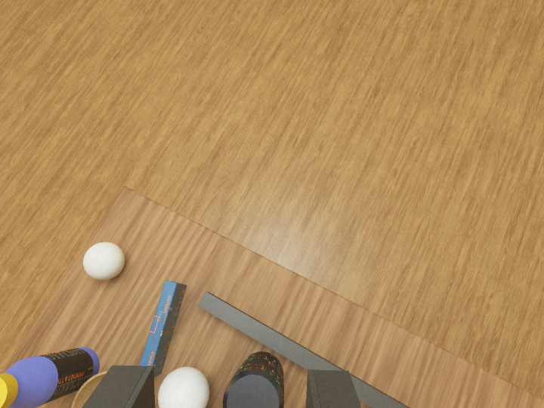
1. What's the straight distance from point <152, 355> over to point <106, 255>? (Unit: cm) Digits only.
13.2
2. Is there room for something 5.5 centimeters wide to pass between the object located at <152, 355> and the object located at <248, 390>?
yes
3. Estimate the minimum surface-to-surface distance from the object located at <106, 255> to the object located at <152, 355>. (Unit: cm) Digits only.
6.8
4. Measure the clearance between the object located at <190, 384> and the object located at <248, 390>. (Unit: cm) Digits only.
3.3
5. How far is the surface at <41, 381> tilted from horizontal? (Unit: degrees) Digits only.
69
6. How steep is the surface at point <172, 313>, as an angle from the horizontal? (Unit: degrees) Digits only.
90
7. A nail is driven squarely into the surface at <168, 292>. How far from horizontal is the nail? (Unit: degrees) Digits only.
90
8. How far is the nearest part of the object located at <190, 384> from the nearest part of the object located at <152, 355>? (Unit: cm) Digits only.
1.2
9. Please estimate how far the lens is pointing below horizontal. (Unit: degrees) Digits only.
74
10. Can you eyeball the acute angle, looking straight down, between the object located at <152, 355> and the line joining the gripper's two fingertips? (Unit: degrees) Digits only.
78
